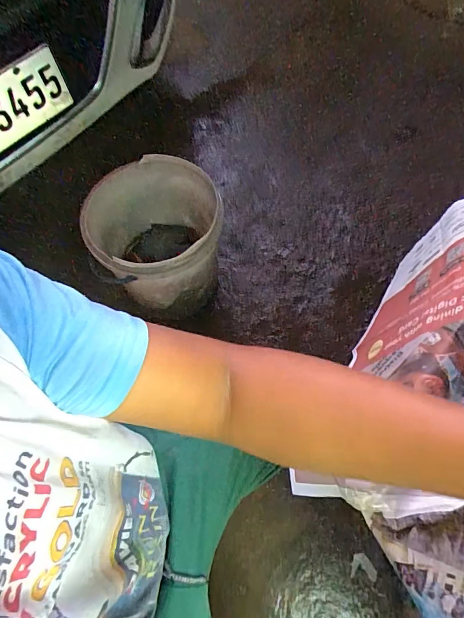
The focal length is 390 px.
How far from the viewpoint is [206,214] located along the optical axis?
3.066 ft

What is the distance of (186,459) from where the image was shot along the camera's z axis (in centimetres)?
55.4

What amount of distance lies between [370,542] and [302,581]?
16.1cm

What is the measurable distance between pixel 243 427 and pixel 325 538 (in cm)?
65.7

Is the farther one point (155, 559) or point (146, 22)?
point (146, 22)

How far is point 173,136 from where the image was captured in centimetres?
111.3

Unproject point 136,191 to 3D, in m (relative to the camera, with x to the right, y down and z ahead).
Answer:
(-0.220, -0.270, 0.888)

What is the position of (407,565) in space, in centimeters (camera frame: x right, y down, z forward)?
(17.1, 25.1, 37.8)

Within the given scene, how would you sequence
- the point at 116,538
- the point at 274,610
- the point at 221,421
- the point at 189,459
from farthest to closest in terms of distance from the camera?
the point at 274,610 → the point at 189,459 → the point at 116,538 → the point at 221,421

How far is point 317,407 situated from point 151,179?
73.0 cm

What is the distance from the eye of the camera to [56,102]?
870 mm

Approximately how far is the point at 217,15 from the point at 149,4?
0.925 ft

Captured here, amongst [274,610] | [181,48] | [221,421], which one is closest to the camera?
[221,421]

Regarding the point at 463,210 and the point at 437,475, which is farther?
the point at 463,210

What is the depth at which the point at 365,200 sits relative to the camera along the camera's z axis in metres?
1.108

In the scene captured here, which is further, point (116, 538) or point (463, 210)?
point (463, 210)

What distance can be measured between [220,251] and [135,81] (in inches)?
19.18

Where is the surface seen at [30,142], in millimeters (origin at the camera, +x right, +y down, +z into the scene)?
(-459, -379, 882)

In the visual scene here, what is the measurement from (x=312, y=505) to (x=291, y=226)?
725 millimetres

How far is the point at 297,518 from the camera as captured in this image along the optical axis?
0.806 meters

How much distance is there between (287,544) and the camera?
802 mm

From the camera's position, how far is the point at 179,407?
305 millimetres

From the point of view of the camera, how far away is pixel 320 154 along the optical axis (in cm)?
120.3
